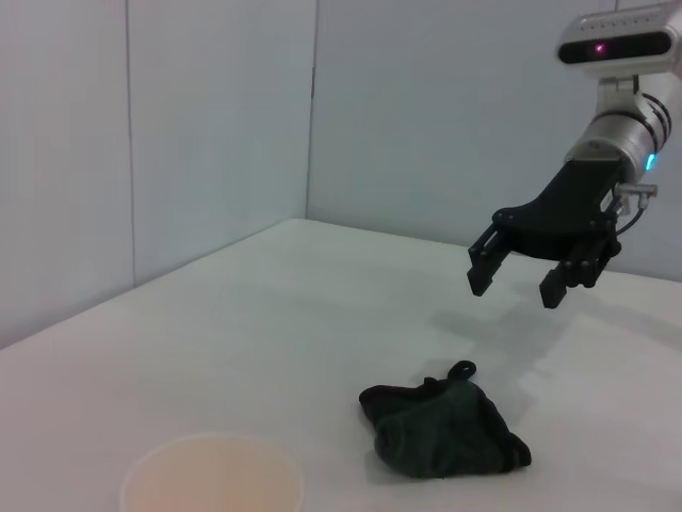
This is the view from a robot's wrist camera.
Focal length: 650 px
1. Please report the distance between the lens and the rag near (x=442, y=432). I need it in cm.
42.6 centimeters
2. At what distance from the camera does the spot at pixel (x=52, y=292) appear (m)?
0.577 meters
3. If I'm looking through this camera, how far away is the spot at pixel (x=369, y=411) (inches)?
18.4 inches
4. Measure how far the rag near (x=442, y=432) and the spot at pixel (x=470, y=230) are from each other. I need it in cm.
54.8 centimeters
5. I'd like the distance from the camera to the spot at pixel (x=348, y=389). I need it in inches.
20.1 inches
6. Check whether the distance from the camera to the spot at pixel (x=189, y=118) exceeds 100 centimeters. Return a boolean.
false
